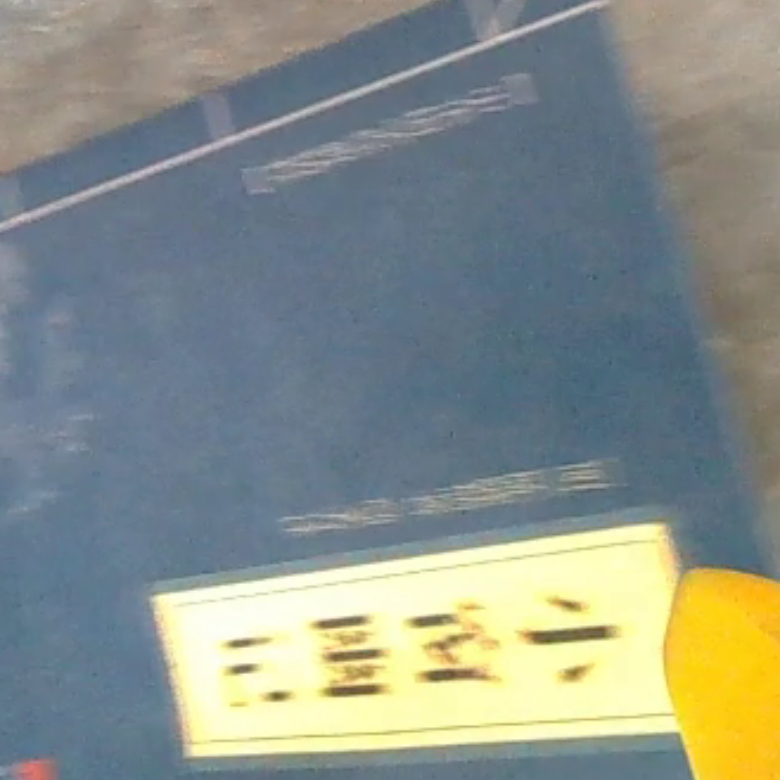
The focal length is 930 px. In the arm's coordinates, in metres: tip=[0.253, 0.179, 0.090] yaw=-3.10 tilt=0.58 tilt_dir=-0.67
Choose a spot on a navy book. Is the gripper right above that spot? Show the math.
Navy book: pixel (285, 442)
Where the gripper would land: (455, 446)
Gap right in the image ~ -0.030 m
Gap up in the image ~ -0.003 m
Image right, in the arm's axes = (cos(yaw), sin(yaw)) = (cos(-3.10), sin(-3.10)) = (-0.999, -0.042)
Image up, in the arm's axes = (-sin(yaw), cos(yaw)) = (0.042, -0.999)
Move = gap right * image right + gap up * image up = -0.030 * (-0.999, -0.042) + (-0.003) * (0.042, -0.999) = (0.030, 0.004) m
New position = tip + move = (0.253, 0.179) + (0.030, 0.004) = (0.283, 0.183) m
Length of the move = sqrt(0.030**2 + 0.004**2) = 0.030 m
Lined up (within 0.02 m)? 0.030 >= 0.02, so no
